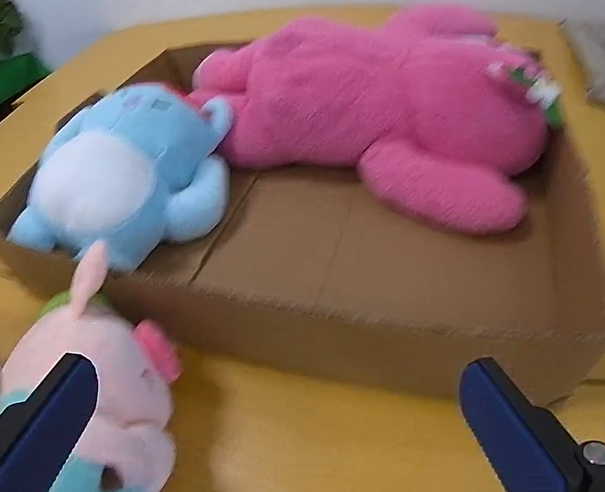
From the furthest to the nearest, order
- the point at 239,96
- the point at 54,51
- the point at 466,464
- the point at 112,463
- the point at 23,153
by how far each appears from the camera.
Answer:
the point at 54,51, the point at 23,153, the point at 239,96, the point at 466,464, the point at 112,463

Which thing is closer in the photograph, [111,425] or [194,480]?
[111,425]

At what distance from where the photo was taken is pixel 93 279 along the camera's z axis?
22.4 cm

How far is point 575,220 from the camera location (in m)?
0.25

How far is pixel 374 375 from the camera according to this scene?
0.24m

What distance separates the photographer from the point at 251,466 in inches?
9.08

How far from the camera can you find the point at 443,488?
0.21 m

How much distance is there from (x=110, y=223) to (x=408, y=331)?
0.720ft

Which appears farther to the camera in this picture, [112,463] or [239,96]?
[239,96]

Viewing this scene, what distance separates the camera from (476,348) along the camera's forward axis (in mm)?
191

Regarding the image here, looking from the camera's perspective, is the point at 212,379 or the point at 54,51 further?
the point at 54,51

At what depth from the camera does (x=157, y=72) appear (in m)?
0.49

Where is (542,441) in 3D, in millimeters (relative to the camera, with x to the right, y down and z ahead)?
(49, 40, 73)

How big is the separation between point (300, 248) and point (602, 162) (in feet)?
1.09

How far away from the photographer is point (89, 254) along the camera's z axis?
22.8cm

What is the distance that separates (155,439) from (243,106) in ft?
0.98

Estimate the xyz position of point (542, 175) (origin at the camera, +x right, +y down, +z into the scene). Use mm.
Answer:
(213, -59, 341)

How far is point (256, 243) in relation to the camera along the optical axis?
13.61 inches

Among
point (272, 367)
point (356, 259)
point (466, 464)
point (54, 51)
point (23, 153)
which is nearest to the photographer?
point (466, 464)

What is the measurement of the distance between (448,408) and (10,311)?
14.49 inches

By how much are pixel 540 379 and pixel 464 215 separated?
0.14 meters

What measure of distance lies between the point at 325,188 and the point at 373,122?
7.5cm

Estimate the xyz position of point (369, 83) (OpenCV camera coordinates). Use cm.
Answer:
(5.6, -13.1, 33.3)
